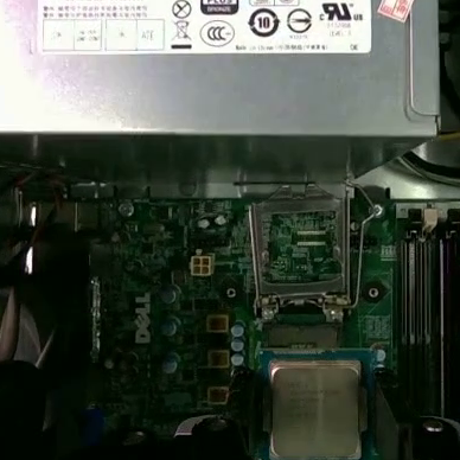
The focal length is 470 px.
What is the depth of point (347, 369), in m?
0.150
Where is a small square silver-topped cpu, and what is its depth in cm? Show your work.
Position in the image: (317, 419)
Endpoints: (315, 361), (315, 459)
Apparent size = 459 - 361 = 98 px
True size ≈ 3.2 cm
Distance from the camera = focal length · true size / apparent size = 470 · 3.2 / 98 = 15.3 cm
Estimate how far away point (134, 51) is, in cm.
10.8
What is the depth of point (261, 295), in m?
0.242
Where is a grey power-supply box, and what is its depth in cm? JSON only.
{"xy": [211, 48], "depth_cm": 10.8}
